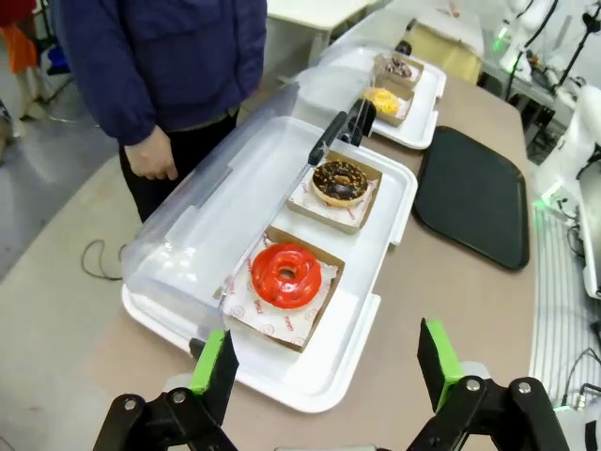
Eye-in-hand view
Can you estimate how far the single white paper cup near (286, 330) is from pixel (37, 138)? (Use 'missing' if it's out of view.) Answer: missing
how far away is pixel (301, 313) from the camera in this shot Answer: about 43.0 cm
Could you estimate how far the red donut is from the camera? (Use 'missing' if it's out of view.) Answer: about 44.3 cm
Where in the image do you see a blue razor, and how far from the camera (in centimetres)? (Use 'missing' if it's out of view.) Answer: missing
